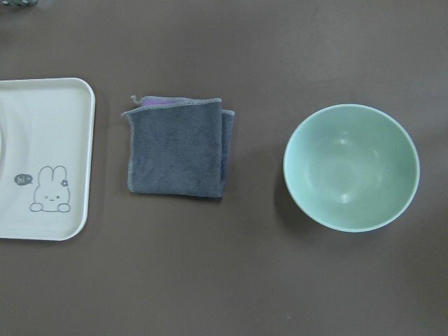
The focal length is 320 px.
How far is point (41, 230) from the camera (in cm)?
43.2
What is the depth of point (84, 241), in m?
0.423
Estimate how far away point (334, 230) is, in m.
0.381
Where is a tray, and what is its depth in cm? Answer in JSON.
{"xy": [47, 115], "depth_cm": 45.6}
